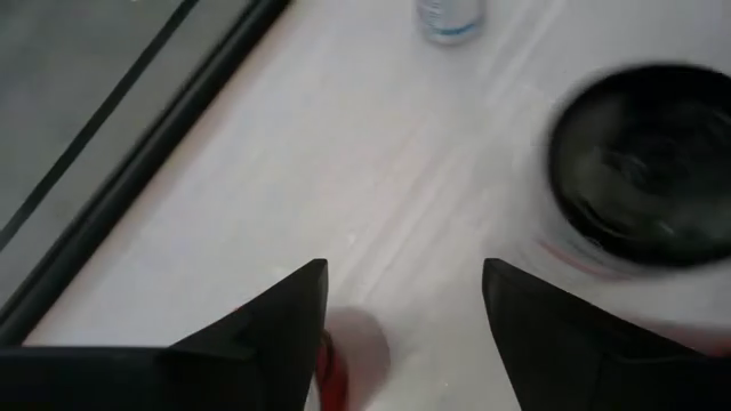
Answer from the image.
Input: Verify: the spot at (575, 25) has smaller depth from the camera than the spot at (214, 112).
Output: Yes
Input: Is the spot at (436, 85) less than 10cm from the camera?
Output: No
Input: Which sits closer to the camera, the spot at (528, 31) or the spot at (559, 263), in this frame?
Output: spot at (559, 263)
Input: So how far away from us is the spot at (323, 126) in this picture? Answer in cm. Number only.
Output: 29.3
